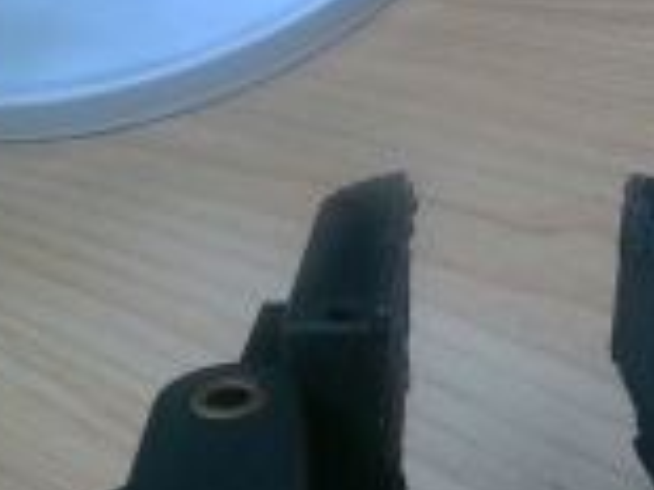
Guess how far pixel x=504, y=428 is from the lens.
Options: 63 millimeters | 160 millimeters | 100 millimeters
160 millimeters
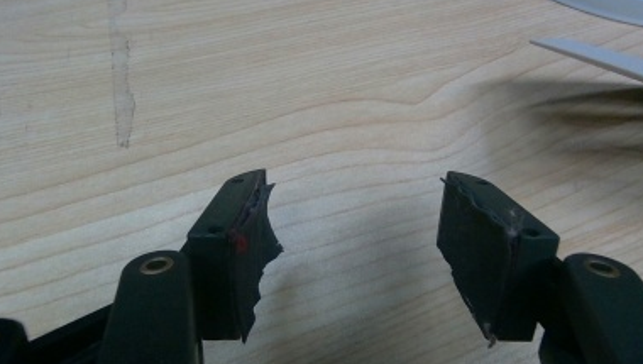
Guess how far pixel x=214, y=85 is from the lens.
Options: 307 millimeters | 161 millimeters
161 millimeters
